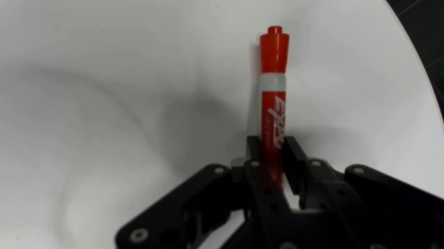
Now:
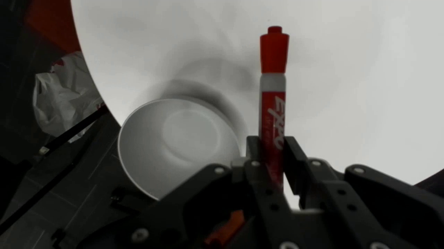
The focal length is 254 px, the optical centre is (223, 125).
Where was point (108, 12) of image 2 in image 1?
out of view
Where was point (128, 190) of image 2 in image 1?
out of view
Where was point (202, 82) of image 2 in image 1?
out of view
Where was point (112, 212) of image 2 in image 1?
out of view
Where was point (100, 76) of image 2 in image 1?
out of view
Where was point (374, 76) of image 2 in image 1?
out of view
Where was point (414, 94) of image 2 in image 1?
out of view
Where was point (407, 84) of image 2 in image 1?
out of view
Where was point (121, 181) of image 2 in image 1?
out of view
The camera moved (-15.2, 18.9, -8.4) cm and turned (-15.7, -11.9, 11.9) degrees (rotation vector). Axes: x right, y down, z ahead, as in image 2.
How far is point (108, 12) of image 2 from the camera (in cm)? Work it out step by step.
Match in image 1: out of view, so can't triangulate
Estimated depth ≈ 33.4 cm
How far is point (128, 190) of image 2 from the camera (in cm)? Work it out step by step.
Match in image 1: out of view, so can't triangulate
Estimated depth ≈ 143.8 cm
